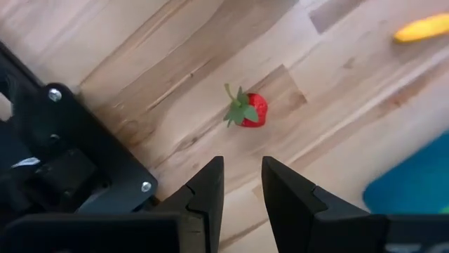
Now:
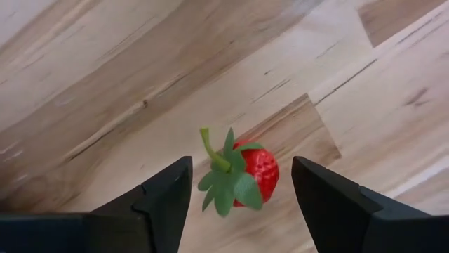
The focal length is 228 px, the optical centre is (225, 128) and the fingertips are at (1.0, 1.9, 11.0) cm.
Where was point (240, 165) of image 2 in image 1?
[246, 101]
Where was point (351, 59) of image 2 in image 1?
[307, 42]
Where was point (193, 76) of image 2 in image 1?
[217, 58]
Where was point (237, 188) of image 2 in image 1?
[246, 114]
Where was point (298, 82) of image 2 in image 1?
[277, 58]
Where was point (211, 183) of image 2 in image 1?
[231, 115]
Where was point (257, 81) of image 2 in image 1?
[253, 59]
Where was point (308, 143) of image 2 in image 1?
[285, 94]
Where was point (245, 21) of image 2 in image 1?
[244, 26]
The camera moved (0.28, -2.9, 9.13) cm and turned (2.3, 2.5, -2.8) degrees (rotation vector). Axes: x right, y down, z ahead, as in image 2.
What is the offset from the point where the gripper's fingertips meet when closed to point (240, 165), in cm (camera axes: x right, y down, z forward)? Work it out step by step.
Match in image 1: (246, 101)
Lens distortion: small
Corrected for the turn = (246, 101) rotated by (-2.3, -2.5, 2.8) degrees = (237, 111)
Parallax in y = 111 - 165 = -54 px
Pixels from centre = 111 - 128 = -17 px
Depth = (focal length * move down - pixels from centre * move ahead) / parallax = (228 * (-2.9) - (-17) * 9.13) / (-54) = (-661.2 - (-155.21)) / (-54) = -505.99 / (-54) = 9.4 cm
Right of the camera = (x - centre x) * depth / focal length = (240 - 225) * 9.4 / 228 = 0.6 cm
Down from the camera = (y - centre y) * depth / focal length = (165 - 128) * 9.4 / 228 = 1.5 cm
Offset = (right, down, depth) - fingertips = (0.6, 1.5, 9.4) - (1.0, 1.9, 11.0) = (-0.4, -0.4, -1.6) cm
Between the fingers? yes
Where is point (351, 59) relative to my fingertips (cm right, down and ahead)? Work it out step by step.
Match in image 1: (307, 42)
Lens distortion: small
Corrected for the turn = (307, 42) rotated by (-2.3, -2.5, 2.8) degrees = (299, 57)
Parallax in x = 299 - 351 = -52 px
Pixels from centre = 299 - 225 = 74 px
Depth = (focal length * move right - pixels from centre * move ahead) / parallax = (228 * 0.28 - 74 * 9.13) / (-52) = (63.84 - 675.62) / (-52) = -611.78 / (-52) = 11.8 cm
Right of the camera = (x - centre x) * depth / focal length = (351 - 225) * 11.8 / 228 = 6.5 cm
Down from the camera = (y - centre y) * depth / focal length = (59 - 128) * 11.8 / 228 = -3.6 cm
Offset = (right, down, depth) - fingertips = (6.5, -3.6, 11.8) - (1.0, 1.9, 11.0) = (5.5, -5.5, 0.8) cm
Between the fingers? no
